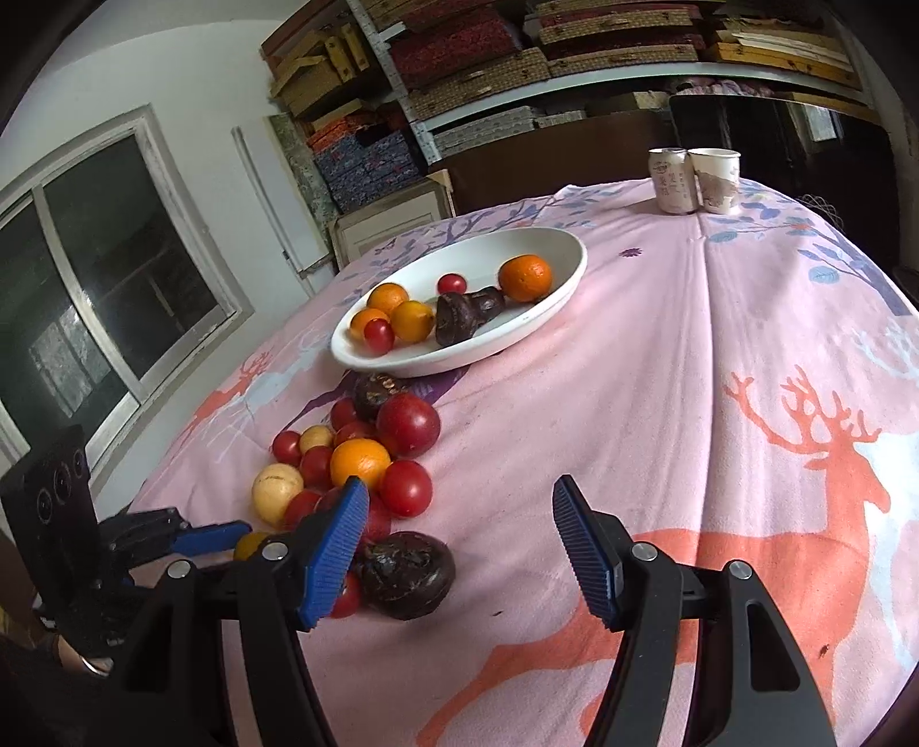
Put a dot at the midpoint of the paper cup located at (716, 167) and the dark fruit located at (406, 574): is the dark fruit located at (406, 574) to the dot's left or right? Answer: left
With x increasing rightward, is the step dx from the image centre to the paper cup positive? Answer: yes
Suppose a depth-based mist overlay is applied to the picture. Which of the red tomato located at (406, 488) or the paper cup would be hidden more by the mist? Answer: the paper cup
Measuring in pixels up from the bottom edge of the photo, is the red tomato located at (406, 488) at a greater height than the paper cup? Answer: no
